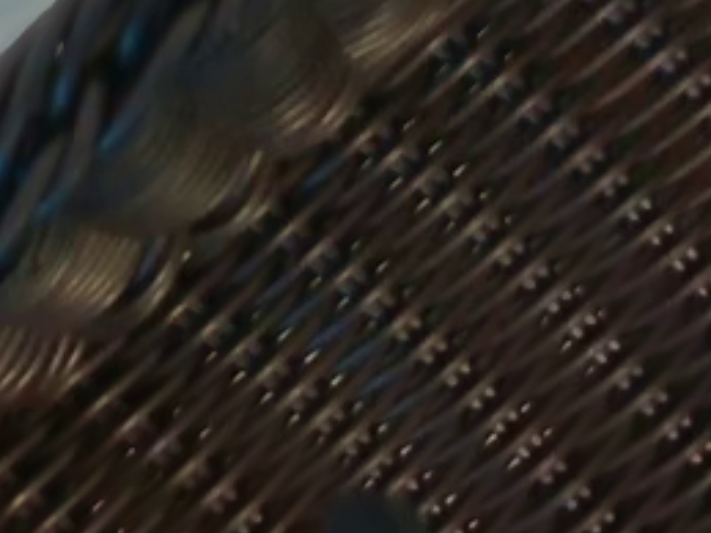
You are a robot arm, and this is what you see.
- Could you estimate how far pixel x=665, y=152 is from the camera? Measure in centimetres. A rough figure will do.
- It's 16cm away.
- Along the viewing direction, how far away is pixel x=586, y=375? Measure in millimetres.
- 164mm from the camera.
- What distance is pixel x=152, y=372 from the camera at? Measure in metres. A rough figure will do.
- Looks like 0.16m.
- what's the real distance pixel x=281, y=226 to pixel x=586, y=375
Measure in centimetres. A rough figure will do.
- Straight line: 4cm.
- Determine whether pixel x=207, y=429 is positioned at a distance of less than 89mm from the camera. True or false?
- False
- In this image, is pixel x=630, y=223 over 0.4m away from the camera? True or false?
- False
